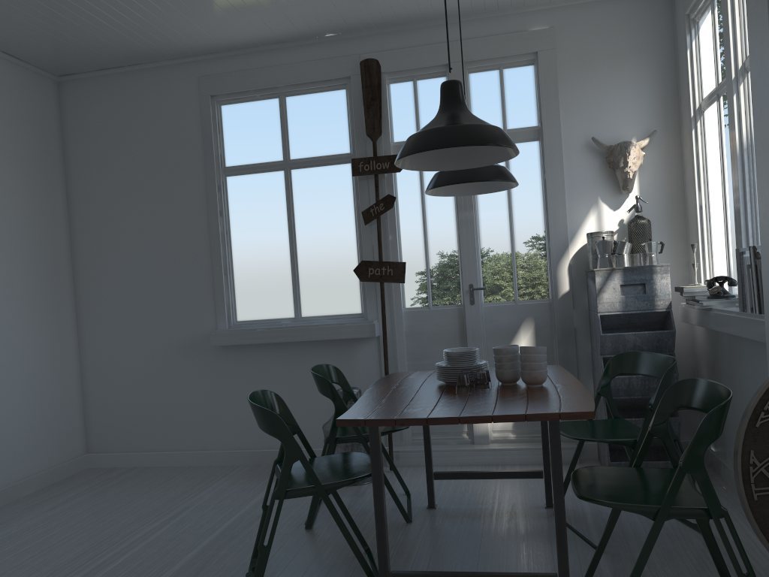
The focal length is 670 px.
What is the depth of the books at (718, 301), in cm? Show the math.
Edges: (691, 300), (737, 299)
True size: about 30.0 cm
Apparent size = sqrt((737 - 691)^2 + (300 - 299)^2) = 46 px
Distance = focal length * true size / apparent size = 670 * 30.0 / 46 = 437.0 cm
